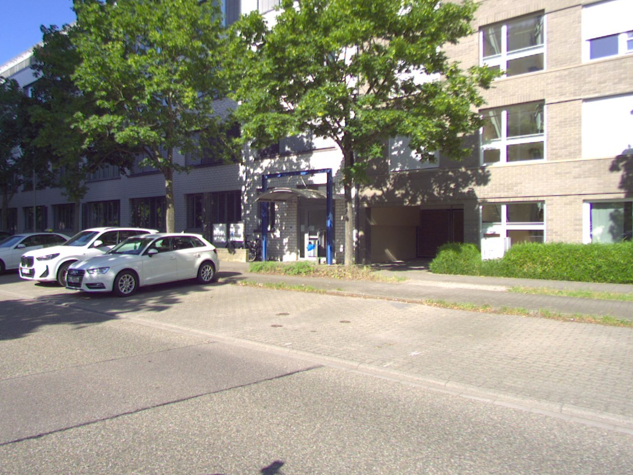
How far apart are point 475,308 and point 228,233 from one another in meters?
13.1

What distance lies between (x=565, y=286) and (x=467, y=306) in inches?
125

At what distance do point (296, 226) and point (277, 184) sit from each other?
221cm

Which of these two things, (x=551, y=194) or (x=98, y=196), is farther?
(x=98, y=196)

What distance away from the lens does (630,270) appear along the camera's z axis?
39.4ft

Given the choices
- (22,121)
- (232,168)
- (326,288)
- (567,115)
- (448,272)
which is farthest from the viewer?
(232,168)

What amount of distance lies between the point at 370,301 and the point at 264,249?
13.4m

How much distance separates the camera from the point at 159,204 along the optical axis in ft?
103

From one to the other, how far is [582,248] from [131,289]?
37.0ft

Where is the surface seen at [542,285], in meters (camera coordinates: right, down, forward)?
(5.01, 1.03, 11.16)

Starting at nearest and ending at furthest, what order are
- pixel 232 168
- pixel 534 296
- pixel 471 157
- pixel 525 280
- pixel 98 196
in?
1. pixel 534 296
2. pixel 525 280
3. pixel 471 157
4. pixel 232 168
5. pixel 98 196

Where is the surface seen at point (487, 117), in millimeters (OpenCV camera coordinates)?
(3980, -2747, 11400)

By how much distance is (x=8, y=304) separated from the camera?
9.12 metres

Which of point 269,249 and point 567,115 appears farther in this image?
point 269,249

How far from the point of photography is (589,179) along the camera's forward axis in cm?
1517

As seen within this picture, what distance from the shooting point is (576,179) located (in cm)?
1534

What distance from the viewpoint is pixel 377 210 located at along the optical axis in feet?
67.1

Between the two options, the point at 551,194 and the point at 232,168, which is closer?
the point at 551,194

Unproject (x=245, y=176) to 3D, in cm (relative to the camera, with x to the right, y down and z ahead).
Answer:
(-363, -300, 2315)

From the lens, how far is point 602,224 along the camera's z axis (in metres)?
15.3

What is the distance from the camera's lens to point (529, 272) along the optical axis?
1328cm

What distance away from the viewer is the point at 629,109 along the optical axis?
48.3 ft

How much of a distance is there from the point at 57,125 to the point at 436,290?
14428 mm
